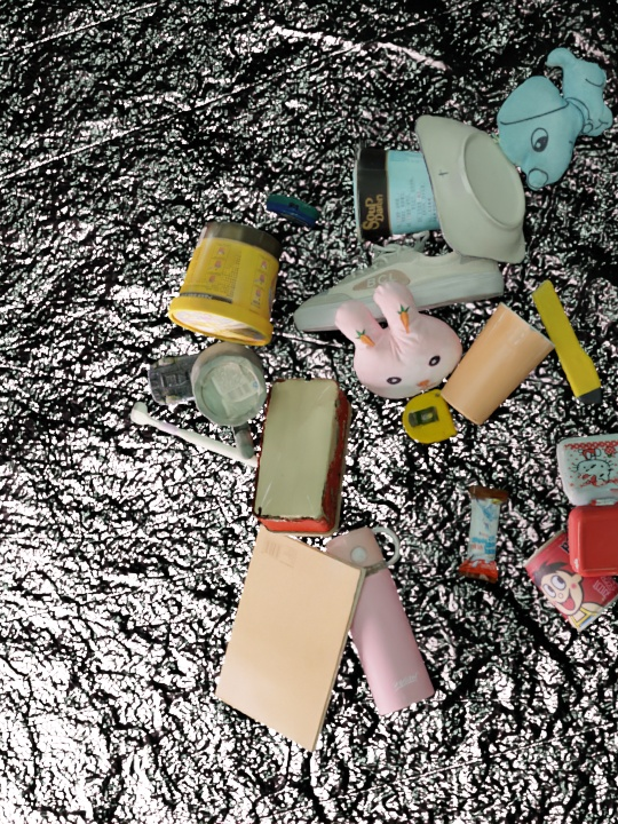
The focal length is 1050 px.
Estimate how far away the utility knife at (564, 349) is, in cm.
117.8
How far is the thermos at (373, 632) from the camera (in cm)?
116.3
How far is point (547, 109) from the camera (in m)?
1.147
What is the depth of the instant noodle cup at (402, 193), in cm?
118.6
